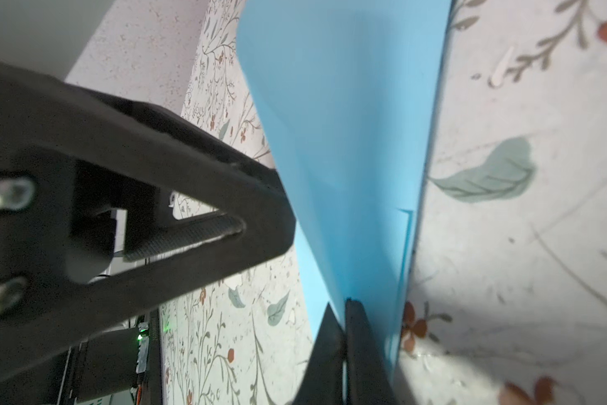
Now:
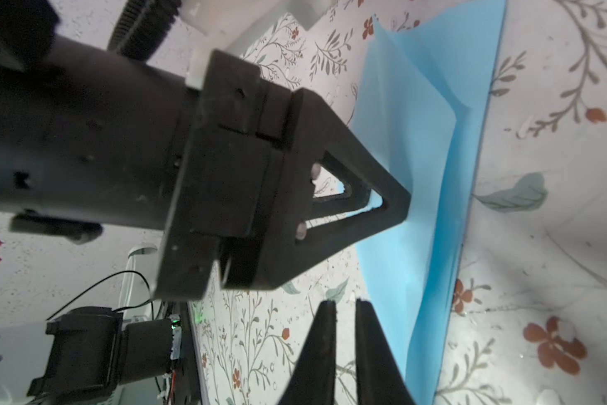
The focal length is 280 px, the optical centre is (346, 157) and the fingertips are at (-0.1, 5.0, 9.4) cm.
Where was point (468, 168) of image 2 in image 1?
[419, 140]
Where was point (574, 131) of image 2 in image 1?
[579, 62]
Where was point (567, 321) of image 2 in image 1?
[570, 388]
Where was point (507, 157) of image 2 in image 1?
[476, 117]
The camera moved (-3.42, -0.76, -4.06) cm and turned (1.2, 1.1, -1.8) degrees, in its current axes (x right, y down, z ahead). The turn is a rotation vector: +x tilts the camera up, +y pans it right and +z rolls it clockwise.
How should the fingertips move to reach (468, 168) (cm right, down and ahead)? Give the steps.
In image 1: (419, 140)
Lens distortion: small
With the camera's turn undone = (419, 140) rotated by (-1.2, -1.1, 1.8) degrees = (414, 148)
Shift in x = 414 − 468 = -54 px
Pixels from centre = 414 − 346 = 68 px
Depth = (focal length × move right − pixels from centre × move ahead) ÷ shift = (280 × (-3.42) − 68 × (-4.06)) ÷ (-54) = (-957.6 − (-276.08)) ÷ (-54) = -681.52 ÷ (-54) = 12.6 cm
Right of the camera = (x − centre x) × depth ÷ focal length = (468 − 346) × 12.6 ÷ 280 = 5.5 cm
Down from the camera = (y − centre y) × depth ÷ focal length = (168 − 157) × 12.6 ÷ 280 = 0.5 cm
From the fingertips = (right, down, depth) − fingertips = (5.5, 0.5, 12.6) − (-0.1, 5.0, 9.4) = (5.6, -4.5, 3.2) cm
Between the fingers? no
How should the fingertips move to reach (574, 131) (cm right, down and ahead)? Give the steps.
In image 1: (579, 62)
Lens distortion: small
With the camera's turn undone = (579, 62) rotated by (-1.2, -1.1, 1.8) degrees = (571, 77)
Shift in y = 77 − 131 = -54 px
Pixels from centre = 77 − 157 = -80 px
Depth = (focal length × move down − pixels from centre × move ahead) ÷ shift = (280 × (-0.76) − (-80) × (-4.06)) ÷ (-54) = (-212.8 − 324.8) ÷ (-54) = -537.6 ÷ (-54) = 10.0 cm
Right of the camera = (x − centre x) × depth ÷ focal length = (574 − 346) × 10.0 ÷ 280 = 8.1 cm
Down from the camera = (y − centre y) × depth ÷ focal length = (131 − 157) × 10.0 ÷ 280 = -0.9 cm
From the fingertips = (right, down, depth) − fingertips = (8.1, -0.9, 10.0) − (-0.1, 5.0, 9.4) = (8.2, -5.9, 0.6) cm
Between the fingers? no
